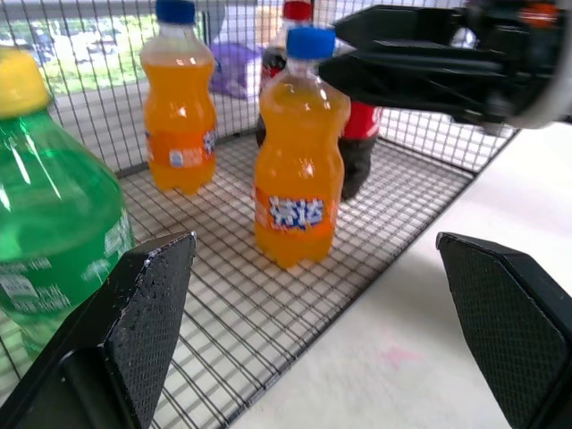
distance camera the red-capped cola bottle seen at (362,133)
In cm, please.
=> approximately 30.7 cm
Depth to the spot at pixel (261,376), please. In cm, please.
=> approximately 20.0 cm
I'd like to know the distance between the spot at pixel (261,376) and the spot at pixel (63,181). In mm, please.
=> approximately 142 mm
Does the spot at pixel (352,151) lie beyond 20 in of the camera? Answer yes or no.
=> no
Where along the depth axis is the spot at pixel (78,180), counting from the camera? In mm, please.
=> approximately 150 mm
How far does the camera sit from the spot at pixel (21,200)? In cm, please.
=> approximately 13.5 cm
